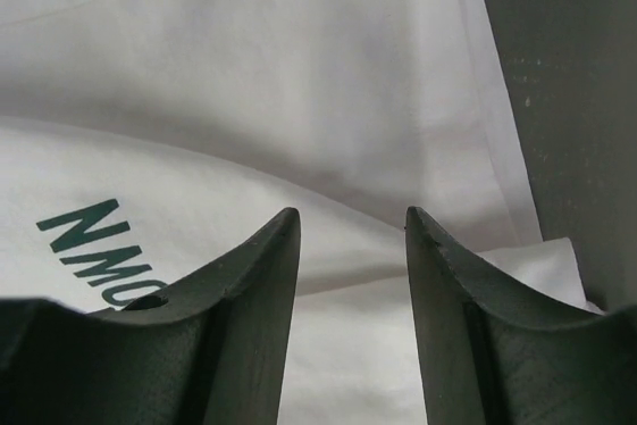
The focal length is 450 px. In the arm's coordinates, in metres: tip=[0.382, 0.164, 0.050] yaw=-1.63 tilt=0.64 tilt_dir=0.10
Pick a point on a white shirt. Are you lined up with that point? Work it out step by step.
White shirt: at (284, 73)
Going straight down, the gripper lands at: (362, 187)
Error right in the picture ≈ -0.031 m
Error up in the picture ≈ 0.044 m
Picture right, in the arm's axes = (cos(yaw), sin(yaw)) = (cos(-1.63), sin(-1.63)) = (-0.059, -0.998)
Picture up, in the arm's axes = (-sin(yaw), cos(yaw)) = (0.998, -0.059)
Move = error right · picture right + error up · picture up = -0.031 · (-0.059, -0.998) + 0.044 · (0.998, -0.059) = (0.046, 0.028) m
Target = tip + move = (0.382, 0.164) + (0.046, 0.028) = (0.428, 0.192) m
Length of the move = √(0.046² + 0.028²) = 0.054 m
Lined up (within 0.02 m)? 0.054 ≥ 0.02, so no
